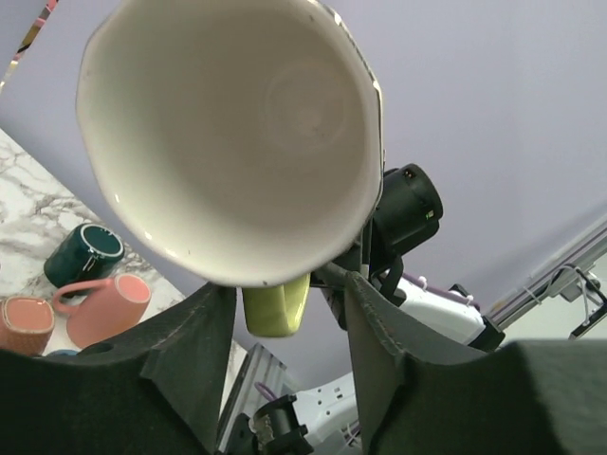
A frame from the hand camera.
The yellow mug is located 1.5 centimeters from the end effector's fingertips.
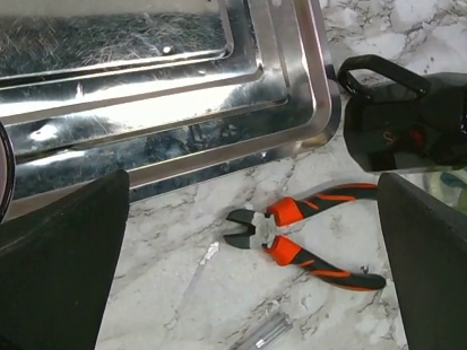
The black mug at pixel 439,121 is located 21.6 centimeters from the end effector's fingertips.
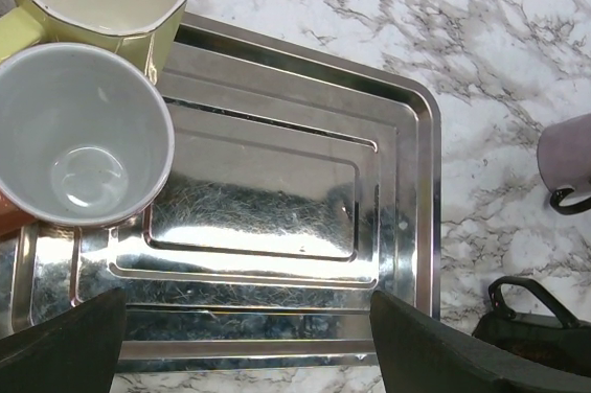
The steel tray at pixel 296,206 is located 19.6 centimeters from the end effector's fingertips.
